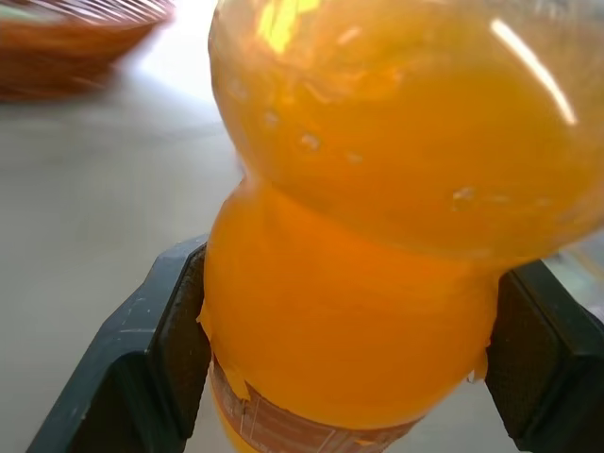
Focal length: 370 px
From where this photo was taken, how far away is the surface at (570,333)? Reply in plain English.
5.9 centimeters.
depth of the surface at (176,421)
Reply in plain English.
That's 6.5 centimeters.
is the surface at (541,437) closer than 3 centimeters to the camera
no
Depth reading at the surface at (314,329)? Reply in plain English.
Approximately 6.2 centimeters.
The surface at (498,361) — depth? Reply in plain English.
Its depth is about 7.2 centimeters.
